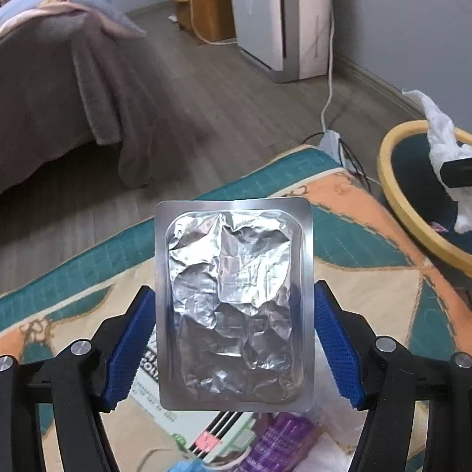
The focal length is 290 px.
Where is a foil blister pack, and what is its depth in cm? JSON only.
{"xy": [235, 310], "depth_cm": 10.3}
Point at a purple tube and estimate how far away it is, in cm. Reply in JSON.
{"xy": [272, 445], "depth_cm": 15.9}
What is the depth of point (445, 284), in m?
0.231
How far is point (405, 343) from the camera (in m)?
0.208
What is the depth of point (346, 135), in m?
0.748
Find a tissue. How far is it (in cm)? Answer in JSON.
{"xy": [449, 142], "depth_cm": 16.5}
